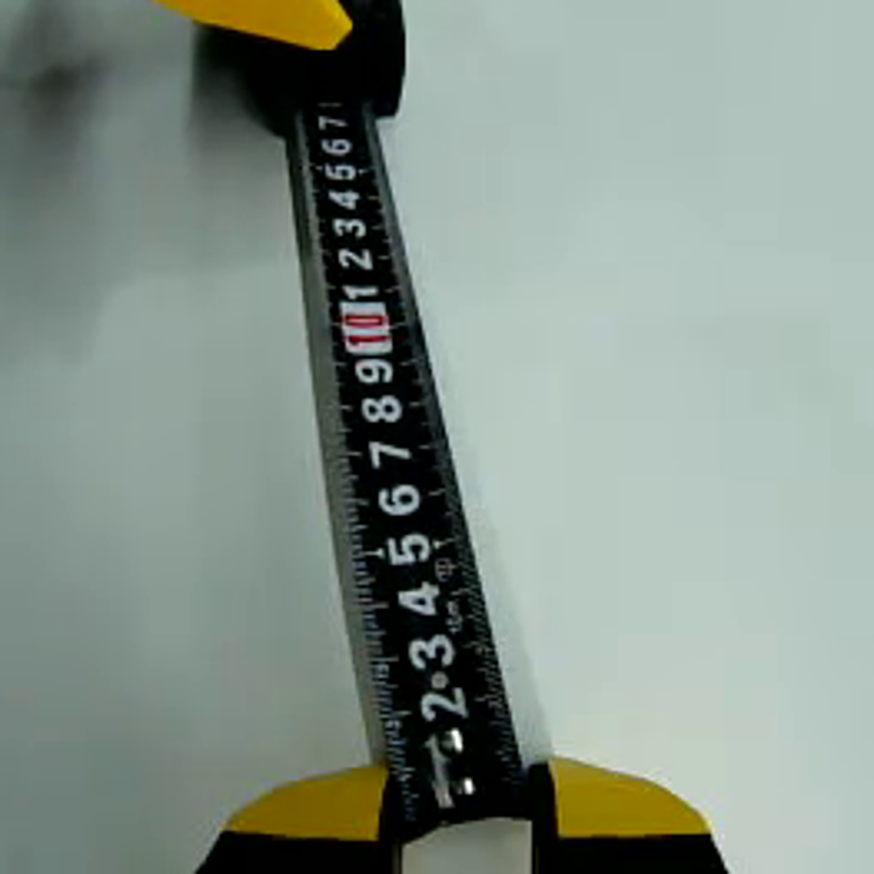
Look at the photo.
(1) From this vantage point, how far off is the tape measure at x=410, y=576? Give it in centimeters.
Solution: 12.1 cm
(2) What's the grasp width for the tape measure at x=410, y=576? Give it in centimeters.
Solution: 2.2 cm
